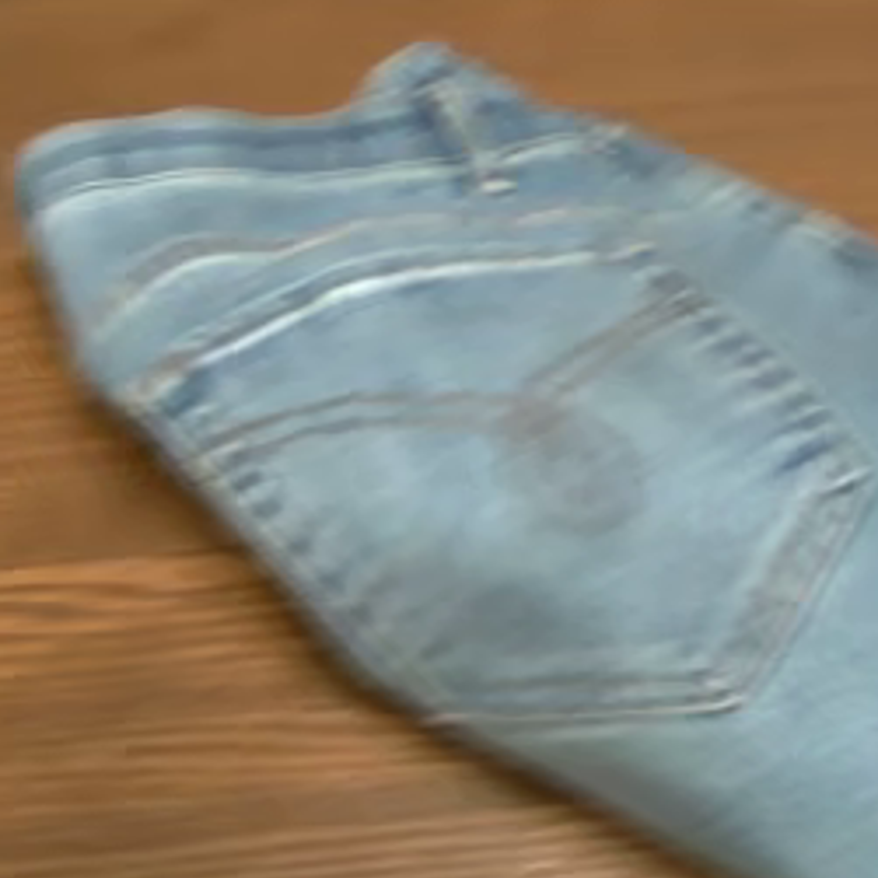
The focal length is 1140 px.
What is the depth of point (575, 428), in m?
0.244
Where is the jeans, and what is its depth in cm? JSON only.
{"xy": [753, 529], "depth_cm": 22.5}
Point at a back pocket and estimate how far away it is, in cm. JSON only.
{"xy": [536, 470], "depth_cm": 23.8}
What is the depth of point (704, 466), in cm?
23.4
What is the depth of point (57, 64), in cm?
48.8
